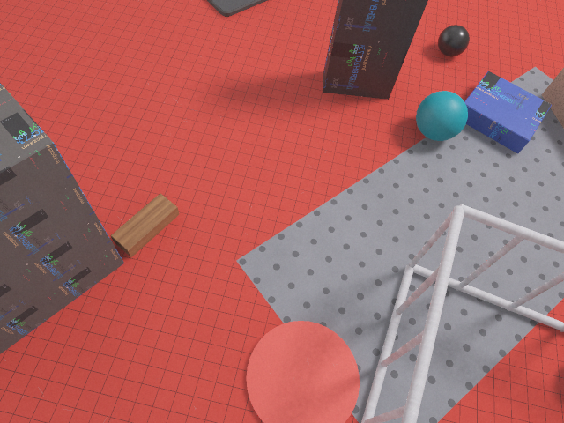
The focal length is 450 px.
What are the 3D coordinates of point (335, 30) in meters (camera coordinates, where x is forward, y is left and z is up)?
(0.491, -0.058, 0.198)

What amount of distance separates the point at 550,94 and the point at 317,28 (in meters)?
0.315

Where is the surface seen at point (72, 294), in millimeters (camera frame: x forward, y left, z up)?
(404, 188, -75)

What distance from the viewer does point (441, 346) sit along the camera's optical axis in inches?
16.43

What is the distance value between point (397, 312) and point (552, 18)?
549 mm

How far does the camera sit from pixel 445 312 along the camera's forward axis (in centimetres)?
43.4

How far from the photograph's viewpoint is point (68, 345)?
1.291ft

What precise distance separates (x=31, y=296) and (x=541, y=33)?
2.383 feet

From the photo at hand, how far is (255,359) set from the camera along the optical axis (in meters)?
0.395

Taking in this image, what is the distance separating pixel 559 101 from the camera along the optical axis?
22.21 inches

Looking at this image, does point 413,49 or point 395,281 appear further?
point 413,49

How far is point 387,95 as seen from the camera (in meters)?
0.560

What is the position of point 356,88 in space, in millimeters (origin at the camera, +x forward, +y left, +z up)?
(554, -92, 151)

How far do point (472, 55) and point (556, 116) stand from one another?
13.7cm

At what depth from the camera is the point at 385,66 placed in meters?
0.521

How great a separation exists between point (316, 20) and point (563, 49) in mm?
354

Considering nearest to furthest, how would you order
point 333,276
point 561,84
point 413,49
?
point 333,276
point 561,84
point 413,49

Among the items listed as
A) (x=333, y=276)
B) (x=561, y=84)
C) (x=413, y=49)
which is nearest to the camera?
(x=333, y=276)

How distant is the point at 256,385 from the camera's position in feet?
1.262

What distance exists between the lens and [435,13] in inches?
25.92

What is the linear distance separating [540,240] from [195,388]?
30.1cm

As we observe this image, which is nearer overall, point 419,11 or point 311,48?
point 419,11
